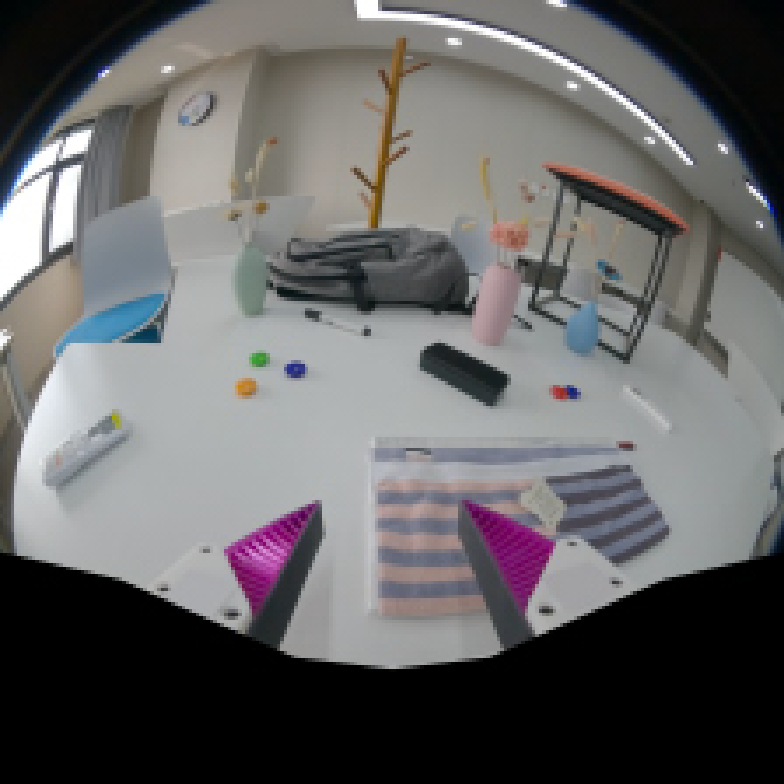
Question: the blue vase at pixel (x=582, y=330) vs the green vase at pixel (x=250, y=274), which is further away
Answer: the blue vase

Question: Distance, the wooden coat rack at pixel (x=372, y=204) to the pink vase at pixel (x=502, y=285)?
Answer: roughly 30.8 inches

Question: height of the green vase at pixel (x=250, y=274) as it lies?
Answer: roughly 5.1 inches

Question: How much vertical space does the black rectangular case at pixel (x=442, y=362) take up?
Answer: roughly 1.4 inches

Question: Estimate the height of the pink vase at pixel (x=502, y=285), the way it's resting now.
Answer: roughly 5.5 inches

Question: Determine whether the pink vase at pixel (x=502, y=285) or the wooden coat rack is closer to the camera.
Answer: the pink vase

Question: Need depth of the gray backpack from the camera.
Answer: roughly 23.5 inches

